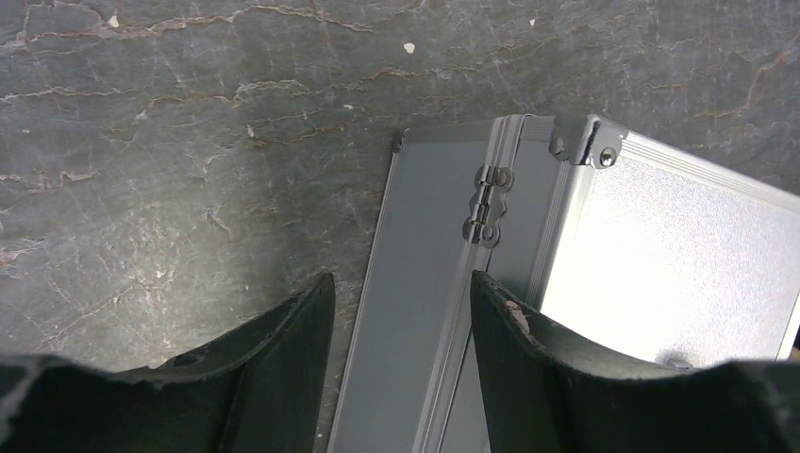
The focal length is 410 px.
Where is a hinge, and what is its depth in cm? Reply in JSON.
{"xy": [495, 176], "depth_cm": 15.2}
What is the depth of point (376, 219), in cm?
27.0
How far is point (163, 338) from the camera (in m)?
0.233
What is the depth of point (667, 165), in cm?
13.6
